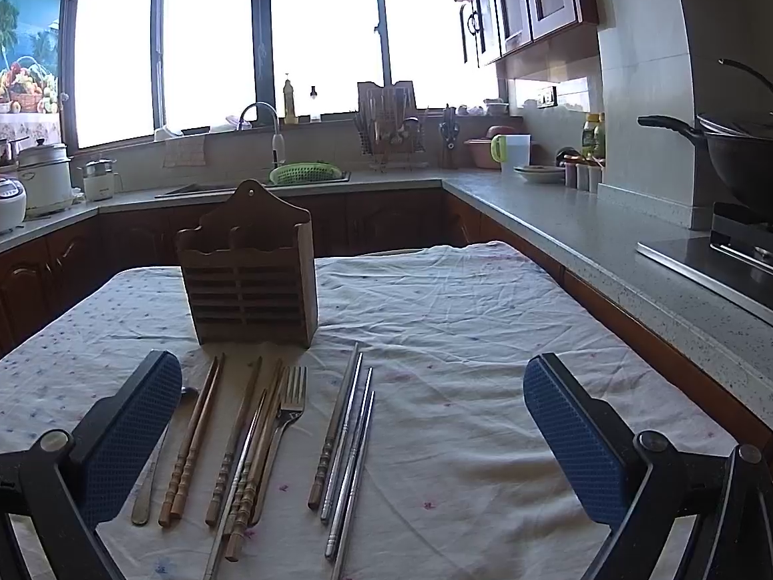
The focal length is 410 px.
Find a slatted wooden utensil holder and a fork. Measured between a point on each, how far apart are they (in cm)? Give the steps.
Slatted wooden utensil holder: pixel (246, 263), depth ≈ 43.5 cm
Fork: pixel (291, 408), depth ≈ 33.8 cm
Gap across the image ≈ 13.6 cm
Depth gap = 43.5 - 33.8 = 9.7 cm
Total distance = √(gap across the image² + depth gap²) = √(13.6² + 9.7²) = 16.7 cm
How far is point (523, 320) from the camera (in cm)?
46.4
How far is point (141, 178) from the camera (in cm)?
201.8
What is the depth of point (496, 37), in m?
1.397
